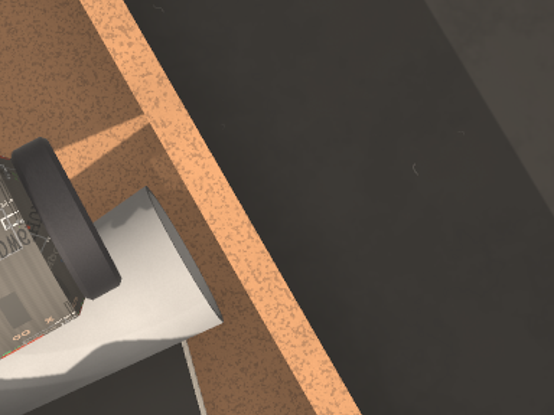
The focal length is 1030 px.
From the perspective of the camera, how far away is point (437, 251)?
488mm

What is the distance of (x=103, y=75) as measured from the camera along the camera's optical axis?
480mm

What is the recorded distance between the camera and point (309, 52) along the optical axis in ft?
1.596

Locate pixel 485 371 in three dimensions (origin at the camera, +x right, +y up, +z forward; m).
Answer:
(0.096, -0.075, 0.488)

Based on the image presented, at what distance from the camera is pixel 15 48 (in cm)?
47.9

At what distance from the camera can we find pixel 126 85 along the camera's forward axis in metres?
0.480

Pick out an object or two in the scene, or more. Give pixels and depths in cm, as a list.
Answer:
- cup (106, 323): 41.3 cm

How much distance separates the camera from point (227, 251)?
36.4 centimetres

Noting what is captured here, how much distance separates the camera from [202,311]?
16.55 inches

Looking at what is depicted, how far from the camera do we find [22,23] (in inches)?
18.85
